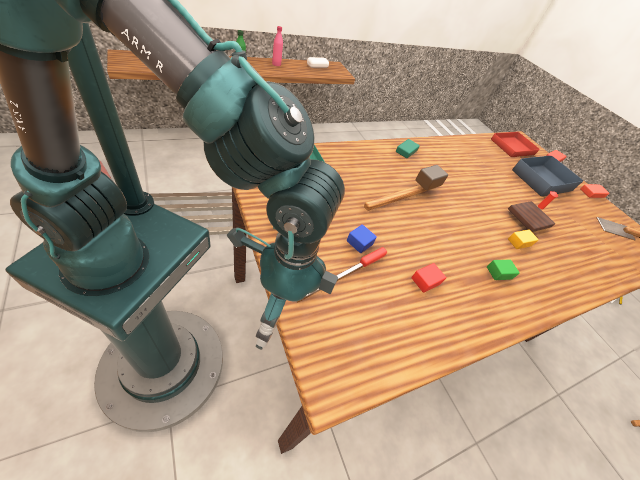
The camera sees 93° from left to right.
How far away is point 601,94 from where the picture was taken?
100.12 inches

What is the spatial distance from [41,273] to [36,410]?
86.9 cm

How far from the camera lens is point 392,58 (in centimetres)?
259.6

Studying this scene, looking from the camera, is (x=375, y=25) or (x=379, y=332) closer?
(x=379, y=332)

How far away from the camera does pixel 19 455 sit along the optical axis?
3.464 ft

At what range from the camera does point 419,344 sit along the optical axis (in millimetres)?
735

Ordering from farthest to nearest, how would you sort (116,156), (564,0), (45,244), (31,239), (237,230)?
(564,0) → (31,239) → (116,156) → (45,244) → (237,230)

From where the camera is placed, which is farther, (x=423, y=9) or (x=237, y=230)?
(x=423, y=9)

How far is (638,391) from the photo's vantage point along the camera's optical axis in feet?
5.588

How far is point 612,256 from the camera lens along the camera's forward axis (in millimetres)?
1106

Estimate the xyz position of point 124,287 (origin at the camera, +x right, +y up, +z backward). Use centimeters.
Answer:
(-43.1, -10.5, -67.5)

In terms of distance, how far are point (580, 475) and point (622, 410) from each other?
1.684 feet

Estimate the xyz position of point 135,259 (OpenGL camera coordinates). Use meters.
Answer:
(-0.410, -0.043, -0.680)

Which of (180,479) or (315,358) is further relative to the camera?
(180,479)

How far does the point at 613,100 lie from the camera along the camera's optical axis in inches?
97.69

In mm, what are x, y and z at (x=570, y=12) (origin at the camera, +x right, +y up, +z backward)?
(2156, 1958, -2636)

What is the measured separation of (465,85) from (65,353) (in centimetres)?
376.5

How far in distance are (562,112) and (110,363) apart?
3.843m

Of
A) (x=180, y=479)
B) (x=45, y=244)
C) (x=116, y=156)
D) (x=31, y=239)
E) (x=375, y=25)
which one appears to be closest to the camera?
(x=45, y=244)

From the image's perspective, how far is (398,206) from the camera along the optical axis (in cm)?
104.5

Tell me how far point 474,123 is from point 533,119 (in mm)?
591

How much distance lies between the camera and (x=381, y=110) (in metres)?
2.981

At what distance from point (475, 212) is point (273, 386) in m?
1.098
